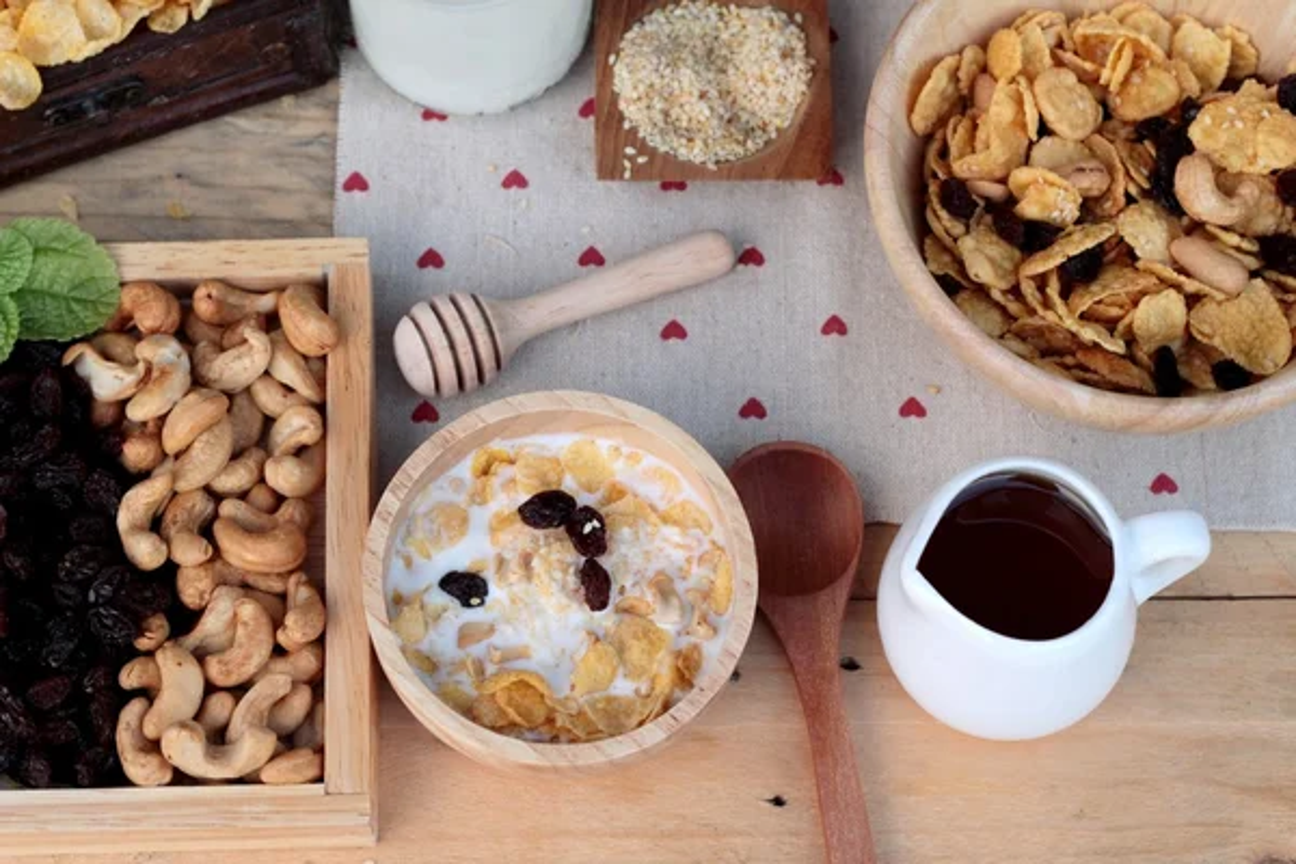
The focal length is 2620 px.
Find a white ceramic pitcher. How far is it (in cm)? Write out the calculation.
Location: (1020, 666)
Edges: (899, 675), (1206, 541)
Apparent size = √((1206 - 899)² + (675 - 541)²) = 335 px
True size ≈ 8.6 cm
Distance = focal length · true size / apparent size = 2620 · 8.6 / 335 = 67.3 cm
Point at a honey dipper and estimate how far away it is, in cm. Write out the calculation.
Location: (502, 327)
Edges: (398, 361), (731, 245)
Apparent size = √((731 - 398)² + (361 - 245)²) = 353 px
True size ≈ 10.1 cm
Distance = focal length · true size / apparent size = 2620 · 10.1 / 353 = 75.0 cm
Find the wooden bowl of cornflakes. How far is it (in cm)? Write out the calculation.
Location: (558, 582)
Edges: (372, 629), (748, 534)
Apparent size = √((748 - 372)² + (629 - 534)²) = 388 px
True size ≈ 10.5 cm
Distance = focal length · true size / apparent size = 2620 · 10.5 / 388 = 70.9 cm
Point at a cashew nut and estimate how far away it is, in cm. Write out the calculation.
Location: (217, 757)
Edges: (163, 750), (273, 754)
Apparent size = √((273 - 163)² + (754 - 750)²) = 110 px
True size ≈ 2.9 cm
Distance = focal length · true size / apparent size = 2620 · 2.9 / 110 = 69.1 cm
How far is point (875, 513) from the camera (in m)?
0.757
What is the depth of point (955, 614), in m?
0.660
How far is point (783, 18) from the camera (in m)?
0.805
